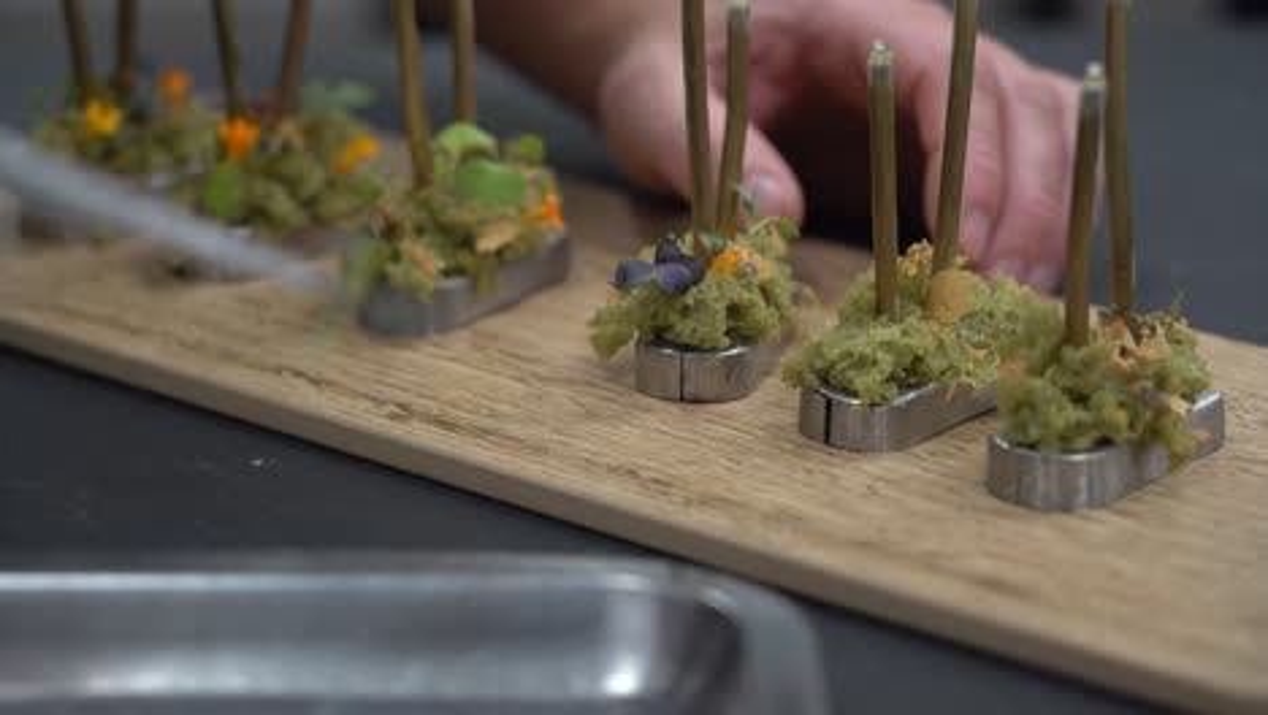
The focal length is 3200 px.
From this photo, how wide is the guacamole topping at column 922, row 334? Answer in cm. 3.1 cm
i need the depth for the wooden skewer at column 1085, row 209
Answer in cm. 72.8 cm
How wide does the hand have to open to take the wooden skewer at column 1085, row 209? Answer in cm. 0.6 cm
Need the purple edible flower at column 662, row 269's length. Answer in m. 0.022 m
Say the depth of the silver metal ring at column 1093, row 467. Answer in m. 0.729 m
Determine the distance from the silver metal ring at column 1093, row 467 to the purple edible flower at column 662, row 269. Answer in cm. 13.1 cm
